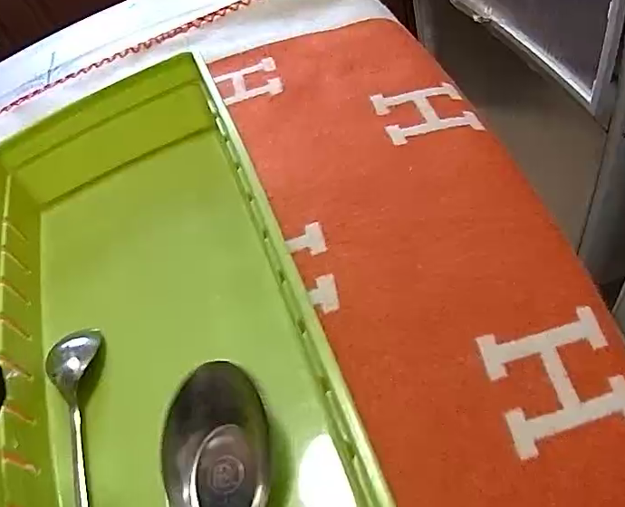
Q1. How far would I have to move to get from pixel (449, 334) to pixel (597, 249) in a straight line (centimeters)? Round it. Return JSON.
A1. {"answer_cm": 65}

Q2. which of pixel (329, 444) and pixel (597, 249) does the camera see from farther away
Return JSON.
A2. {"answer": "pixel (597, 249)"}

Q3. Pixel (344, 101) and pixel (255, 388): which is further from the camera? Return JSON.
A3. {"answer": "pixel (344, 101)"}

